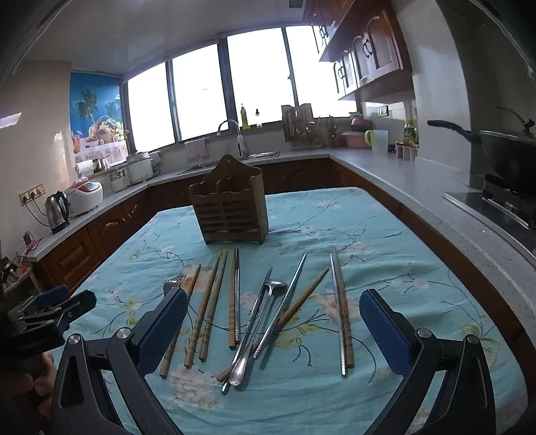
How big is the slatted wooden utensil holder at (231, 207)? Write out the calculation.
Actual size ~ 19.3 cm
Edges: (222, 156), (232, 242)
Size in pixels = sqrt((232 - 222)**2 + (242 - 156)**2) = 87 px
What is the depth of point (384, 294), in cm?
24.3
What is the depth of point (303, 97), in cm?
172.0
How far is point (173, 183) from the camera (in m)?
1.429
